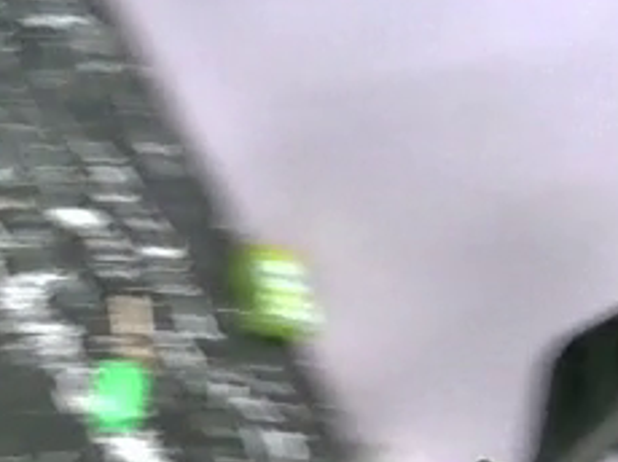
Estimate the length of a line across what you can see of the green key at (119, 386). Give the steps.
Physical size ≈ 4.3 cm
Edge pixels: (119, 361), (119, 431)
Apparent size = 431 - 361 = 70 px
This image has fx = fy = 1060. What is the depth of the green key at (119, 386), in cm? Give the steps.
Distance = focal length * physical size / apparent size = 1060 * 4.3 / 70 = 65.1 cm
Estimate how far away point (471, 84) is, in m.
0.72
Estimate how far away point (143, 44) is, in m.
0.79
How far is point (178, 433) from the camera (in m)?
0.66
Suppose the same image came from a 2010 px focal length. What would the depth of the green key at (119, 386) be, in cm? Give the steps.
Distance = focal length * physical size / apparent size = 2010 * 4.3 / 70 = 123.5 cm
